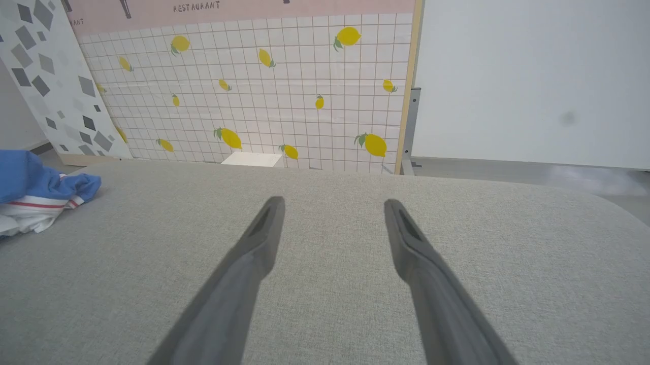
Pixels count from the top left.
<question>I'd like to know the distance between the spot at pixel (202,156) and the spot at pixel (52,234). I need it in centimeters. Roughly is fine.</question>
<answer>A string stretched from the spot at pixel (202,156) to the spot at pixel (52,234) would measure 81 centimeters.</answer>
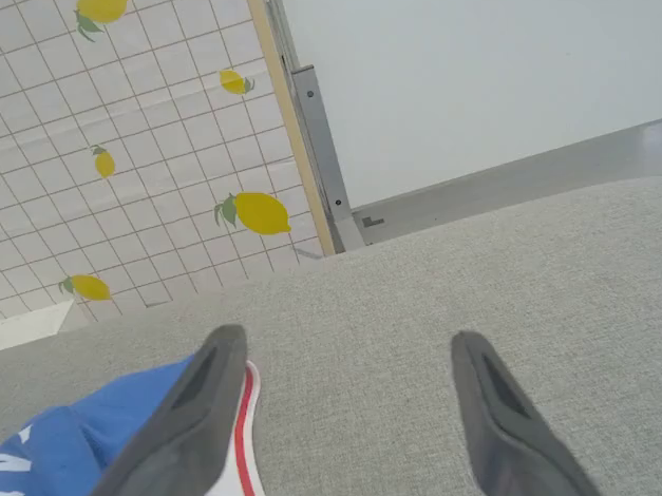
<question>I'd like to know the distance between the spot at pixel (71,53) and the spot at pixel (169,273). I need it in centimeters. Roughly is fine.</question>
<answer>A string stretched from the spot at pixel (71,53) to the spot at pixel (169,273) would measure 37 centimeters.</answer>
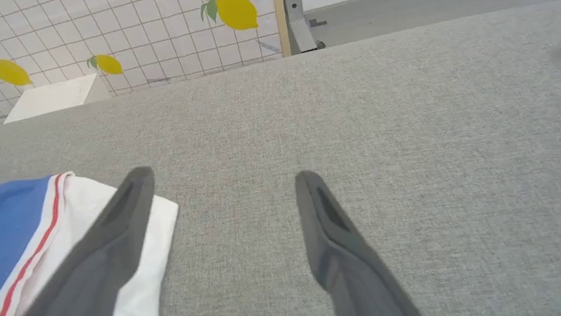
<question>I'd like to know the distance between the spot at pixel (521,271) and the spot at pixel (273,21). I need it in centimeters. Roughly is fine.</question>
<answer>A string stretched from the spot at pixel (521,271) to the spot at pixel (273,21) would measure 71 centimeters.</answer>
